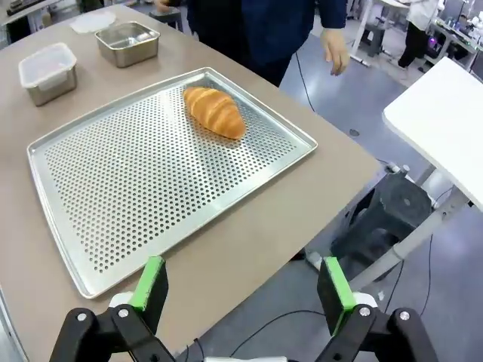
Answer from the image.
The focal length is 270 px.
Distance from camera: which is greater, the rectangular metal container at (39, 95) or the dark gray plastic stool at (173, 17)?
the dark gray plastic stool
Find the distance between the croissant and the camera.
~16.4 inches
